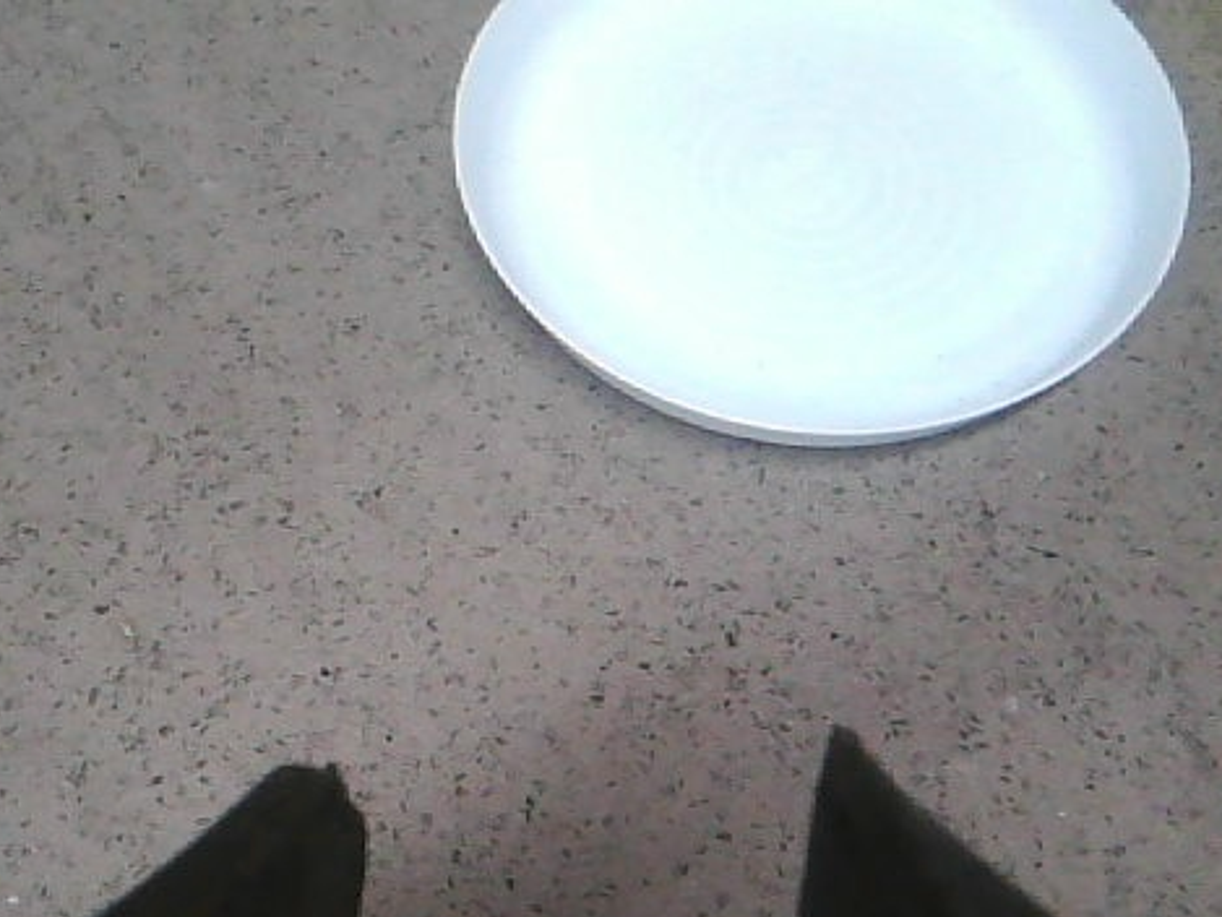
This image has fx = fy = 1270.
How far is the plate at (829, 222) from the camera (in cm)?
30.9
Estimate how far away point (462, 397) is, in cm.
31.3
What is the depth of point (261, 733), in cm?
27.6
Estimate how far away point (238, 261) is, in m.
0.33
